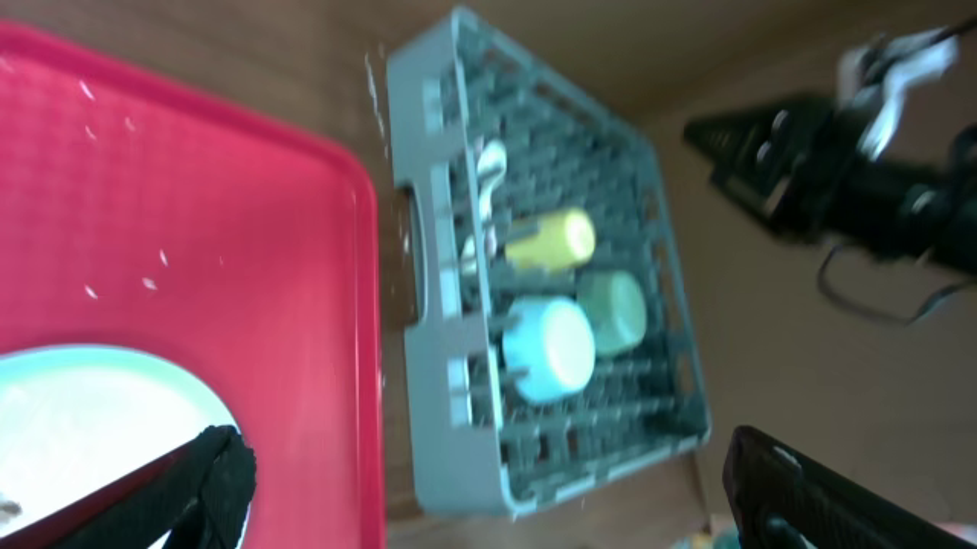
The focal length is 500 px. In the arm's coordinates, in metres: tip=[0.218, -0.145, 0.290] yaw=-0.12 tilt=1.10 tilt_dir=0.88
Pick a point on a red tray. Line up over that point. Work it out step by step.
Red tray: at (188, 214)
Spot straight below the gripper: (113, 462)
Error right in the picture ≈ 0.006 m
Error up in the picture ≈ 0.168 m
Picture right, in the arm's axes = (cos(yaw), sin(yaw)) = (cos(-0.12), sin(-0.12)) = (0.993, -0.120)
Picture up, in the arm's axes = (-sin(yaw), cos(yaw)) = (0.120, 0.993)
Move = error right × picture right + error up × picture up = 0.006 × (0.993, -0.120) + 0.168 × (0.120, 0.993) = (0.026, 0.166) m
New position = tip + move = (0.218, -0.145) + (0.026, 0.166) = (0.244, 0.021) m
Length of the move = √(0.026² + 0.166²) = 0.168 m
Lined up before moving (within 0.02 m)? 0.168 ≥ 0.02, so no
